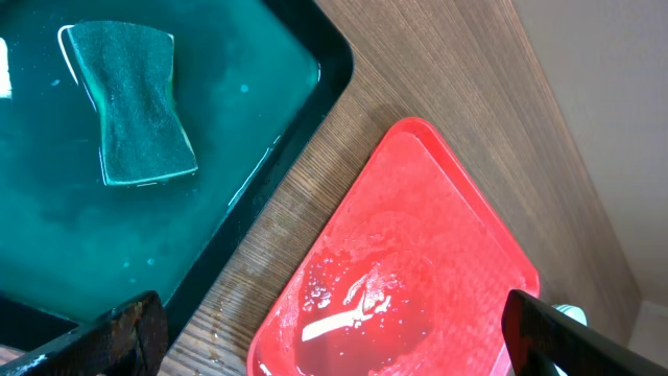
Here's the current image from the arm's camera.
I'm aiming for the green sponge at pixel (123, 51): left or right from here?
left

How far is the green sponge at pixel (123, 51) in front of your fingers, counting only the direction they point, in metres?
0.130

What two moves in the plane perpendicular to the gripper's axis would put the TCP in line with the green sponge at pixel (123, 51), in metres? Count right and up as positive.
-0.117, 0.059

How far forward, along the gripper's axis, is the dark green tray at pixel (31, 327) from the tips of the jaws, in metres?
0.063

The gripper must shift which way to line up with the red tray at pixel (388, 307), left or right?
right

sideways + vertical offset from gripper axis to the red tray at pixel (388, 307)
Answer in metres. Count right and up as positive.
0.058, -0.201

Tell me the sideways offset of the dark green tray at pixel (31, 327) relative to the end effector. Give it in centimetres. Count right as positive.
-16.9

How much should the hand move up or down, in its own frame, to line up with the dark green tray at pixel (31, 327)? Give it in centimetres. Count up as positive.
-8.0

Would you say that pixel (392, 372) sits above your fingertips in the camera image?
no

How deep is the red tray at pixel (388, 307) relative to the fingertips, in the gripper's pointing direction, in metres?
0.199

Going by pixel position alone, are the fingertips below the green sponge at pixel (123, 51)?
yes

